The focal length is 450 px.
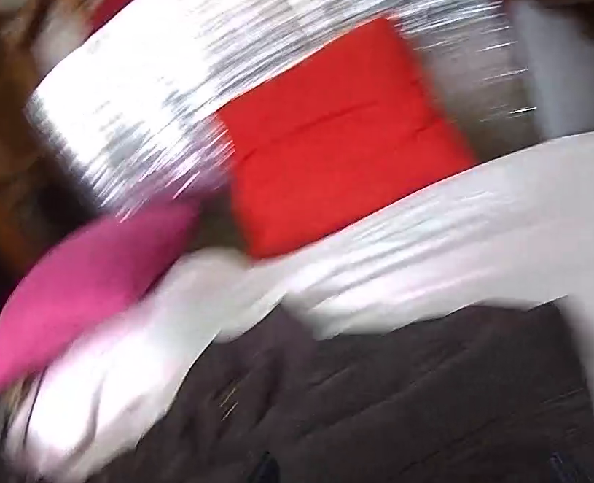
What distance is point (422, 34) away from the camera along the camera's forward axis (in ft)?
2.567

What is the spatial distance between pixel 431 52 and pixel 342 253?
1.645 ft

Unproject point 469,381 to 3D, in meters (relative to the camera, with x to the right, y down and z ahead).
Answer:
(0.091, 0.074, 0.217)

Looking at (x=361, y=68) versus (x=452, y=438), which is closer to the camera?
(x=452, y=438)

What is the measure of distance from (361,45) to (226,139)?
12.24 inches

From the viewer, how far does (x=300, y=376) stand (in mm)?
344

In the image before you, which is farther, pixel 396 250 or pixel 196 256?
pixel 196 256

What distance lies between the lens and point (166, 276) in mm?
670

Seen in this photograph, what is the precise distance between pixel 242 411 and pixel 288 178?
1.521 ft

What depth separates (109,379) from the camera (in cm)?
56.3

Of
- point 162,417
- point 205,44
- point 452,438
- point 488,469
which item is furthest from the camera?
point 205,44

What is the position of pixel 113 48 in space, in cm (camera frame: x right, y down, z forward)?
(-41.7, -42.8, 85.7)

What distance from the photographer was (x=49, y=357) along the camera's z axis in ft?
2.023

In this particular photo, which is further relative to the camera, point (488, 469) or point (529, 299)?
point (529, 299)

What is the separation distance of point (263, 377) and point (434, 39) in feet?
2.339

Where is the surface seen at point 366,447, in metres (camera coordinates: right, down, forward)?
(0.037, 0.116, 0.233)

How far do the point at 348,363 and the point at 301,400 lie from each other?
4.5cm

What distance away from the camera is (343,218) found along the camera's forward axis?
67.2cm

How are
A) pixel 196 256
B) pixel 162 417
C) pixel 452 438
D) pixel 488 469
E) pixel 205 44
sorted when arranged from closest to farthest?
pixel 488 469, pixel 452 438, pixel 162 417, pixel 196 256, pixel 205 44

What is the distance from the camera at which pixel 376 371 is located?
294mm

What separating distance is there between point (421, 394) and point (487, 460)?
0.227ft

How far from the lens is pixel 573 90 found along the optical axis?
0.781 metres

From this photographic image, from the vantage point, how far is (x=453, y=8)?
744mm
